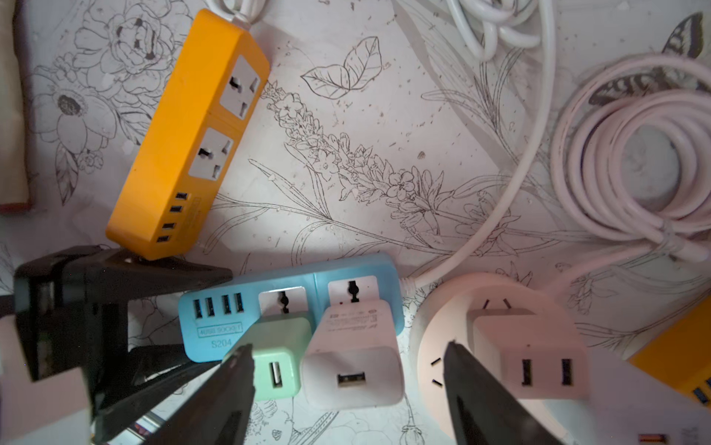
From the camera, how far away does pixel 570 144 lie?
186 millimetres

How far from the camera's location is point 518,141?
0.190 metres

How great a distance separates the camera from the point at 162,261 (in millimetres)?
184

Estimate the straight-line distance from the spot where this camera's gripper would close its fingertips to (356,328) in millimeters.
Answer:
37

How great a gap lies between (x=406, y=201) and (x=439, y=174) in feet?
0.103

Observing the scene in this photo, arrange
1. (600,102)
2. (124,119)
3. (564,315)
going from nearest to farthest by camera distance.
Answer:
(564,315)
(600,102)
(124,119)

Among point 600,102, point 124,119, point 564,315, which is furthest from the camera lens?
point 124,119

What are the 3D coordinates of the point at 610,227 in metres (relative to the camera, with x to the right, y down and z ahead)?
(0.192, 0.007, 0.183)

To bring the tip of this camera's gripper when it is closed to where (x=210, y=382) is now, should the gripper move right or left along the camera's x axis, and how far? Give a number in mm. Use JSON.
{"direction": "left", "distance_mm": 42}

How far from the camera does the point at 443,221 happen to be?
0.195 meters

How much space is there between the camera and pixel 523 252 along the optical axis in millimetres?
190

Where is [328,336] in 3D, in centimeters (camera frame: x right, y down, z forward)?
(-1.0, 5.6, 12.7)

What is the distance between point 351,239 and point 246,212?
9.0 cm

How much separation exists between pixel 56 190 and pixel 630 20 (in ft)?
1.581

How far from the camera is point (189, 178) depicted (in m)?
0.172

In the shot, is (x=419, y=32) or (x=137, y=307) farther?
(x=137, y=307)

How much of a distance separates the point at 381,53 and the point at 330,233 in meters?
0.139

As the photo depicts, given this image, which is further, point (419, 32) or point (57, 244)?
point (57, 244)

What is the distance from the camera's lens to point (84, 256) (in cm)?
15.5

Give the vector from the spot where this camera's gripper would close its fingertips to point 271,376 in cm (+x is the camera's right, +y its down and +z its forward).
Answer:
(-4.0, 2.5, 3.3)

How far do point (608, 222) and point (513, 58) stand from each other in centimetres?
13.1

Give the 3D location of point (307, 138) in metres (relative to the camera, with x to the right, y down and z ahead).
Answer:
(-0.033, -0.060, 0.203)

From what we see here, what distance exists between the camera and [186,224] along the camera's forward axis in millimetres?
190

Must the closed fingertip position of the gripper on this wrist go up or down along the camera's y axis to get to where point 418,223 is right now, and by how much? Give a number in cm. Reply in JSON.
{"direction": "up", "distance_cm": 4.7}

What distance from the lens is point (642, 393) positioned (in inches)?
4.65

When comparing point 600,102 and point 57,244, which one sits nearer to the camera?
point 600,102

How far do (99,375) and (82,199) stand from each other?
0.491 ft
